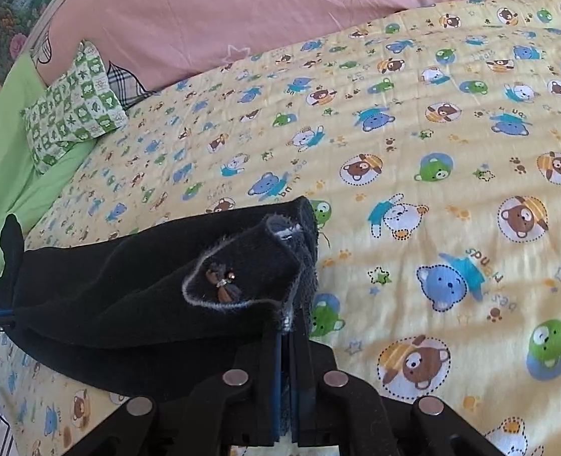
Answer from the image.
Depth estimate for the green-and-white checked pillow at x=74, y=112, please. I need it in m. As far as I can tell, the green-and-white checked pillow at x=74, y=112 is 0.576 meters from the camera.
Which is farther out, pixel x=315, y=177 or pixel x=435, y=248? Of pixel x=315, y=177 and pixel x=435, y=248, the one farther from the camera is pixel x=315, y=177.
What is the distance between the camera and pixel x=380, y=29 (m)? The depth of pixel x=380, y=29 is 0.364 meters.
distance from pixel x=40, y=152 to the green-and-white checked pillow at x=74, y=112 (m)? The estimated distance from the green-and-white checked pillow at x=74, y=112 to pixel x=40, y=152 is 0.162 meters.
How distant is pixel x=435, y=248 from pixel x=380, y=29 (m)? Measured in 3D, the distance from pixel x=380, y=29 to pixel x=435, y=248 is 0.373 meters.
